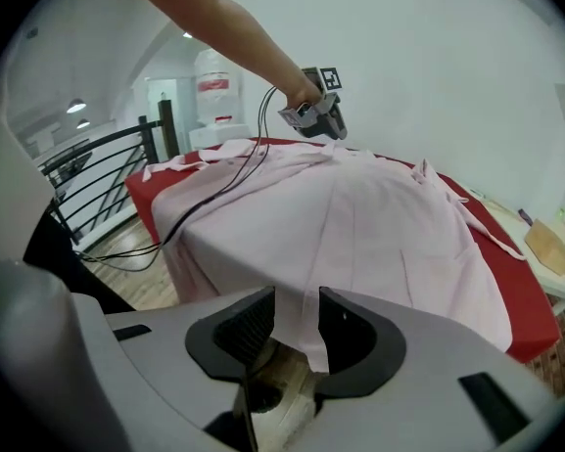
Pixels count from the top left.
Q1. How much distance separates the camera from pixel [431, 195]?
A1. about 24.2 cm

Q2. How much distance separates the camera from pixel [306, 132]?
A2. about 34.5 cm

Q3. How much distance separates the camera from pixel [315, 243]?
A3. about 16.0 cm

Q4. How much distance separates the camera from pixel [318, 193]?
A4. about 24.8 cm

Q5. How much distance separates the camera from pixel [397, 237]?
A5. about 16.0 cm

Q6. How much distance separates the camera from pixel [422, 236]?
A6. about 15.6 cm

